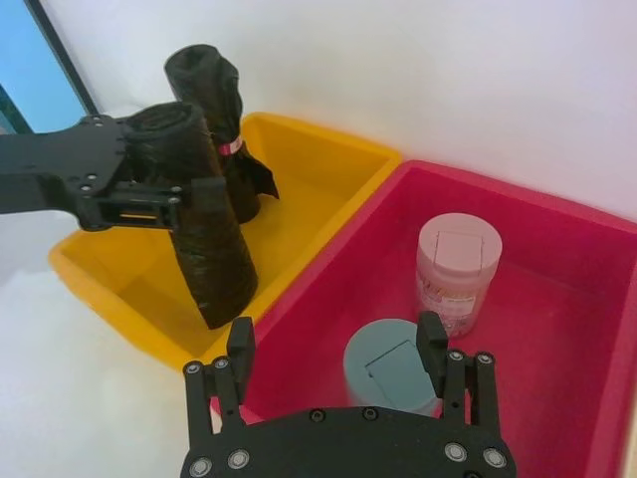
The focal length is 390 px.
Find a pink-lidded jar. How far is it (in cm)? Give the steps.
Location: (459, 244)
Opposite edges: (417, 261), (489, 285)
Apparent size = √((489 - 417)² + (285 - 261)²) = 76 px
Physical size ≈ 4.6 cm
Depth = focal length × physical size / apparent size = 390 × 4.6 / 76 = 23.6 cm
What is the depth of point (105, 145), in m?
0.217
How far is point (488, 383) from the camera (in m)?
0.137
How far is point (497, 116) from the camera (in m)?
0.280
